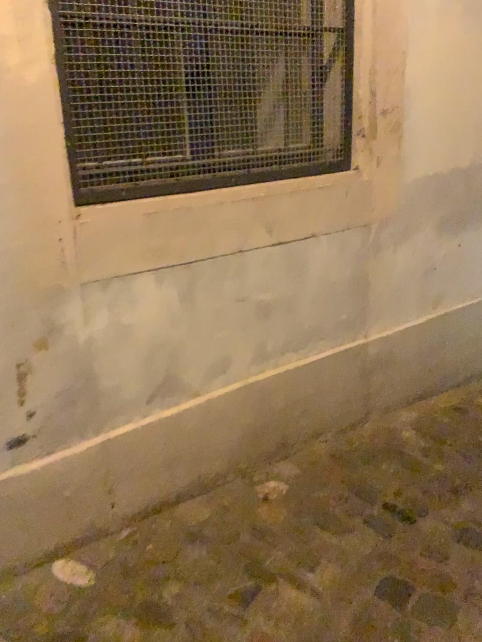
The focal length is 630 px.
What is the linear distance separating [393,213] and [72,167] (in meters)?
1.22

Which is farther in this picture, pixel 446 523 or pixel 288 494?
pixel 288 494

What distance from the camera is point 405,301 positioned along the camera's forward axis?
247 cm

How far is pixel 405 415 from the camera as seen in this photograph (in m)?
2.57

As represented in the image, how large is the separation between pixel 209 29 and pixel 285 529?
4.78 ft

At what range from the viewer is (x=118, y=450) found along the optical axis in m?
1.76

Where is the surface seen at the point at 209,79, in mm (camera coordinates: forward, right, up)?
(1787, -90, 691)

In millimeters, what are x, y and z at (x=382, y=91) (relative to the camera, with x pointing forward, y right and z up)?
(2127, 481, 784)

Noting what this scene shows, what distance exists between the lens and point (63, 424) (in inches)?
64.6

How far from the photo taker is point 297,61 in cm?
203

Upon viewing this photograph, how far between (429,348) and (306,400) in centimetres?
73

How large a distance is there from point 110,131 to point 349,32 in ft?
3.02

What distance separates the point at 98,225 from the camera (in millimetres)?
1578

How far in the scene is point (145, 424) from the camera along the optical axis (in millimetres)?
1799

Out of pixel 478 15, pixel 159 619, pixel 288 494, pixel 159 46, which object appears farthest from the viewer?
pixel 478 15

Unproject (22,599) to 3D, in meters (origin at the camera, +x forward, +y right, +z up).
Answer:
(1.58, -0.55, -0.70)

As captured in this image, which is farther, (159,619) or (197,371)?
(197,371)

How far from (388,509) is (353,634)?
0.52 metres

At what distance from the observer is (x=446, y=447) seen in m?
2.32

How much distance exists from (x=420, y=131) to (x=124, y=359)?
1382 mm

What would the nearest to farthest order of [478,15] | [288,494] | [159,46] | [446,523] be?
[159,46] < [446,523] < [288,494] < [478,15]

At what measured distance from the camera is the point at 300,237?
2.02 meters
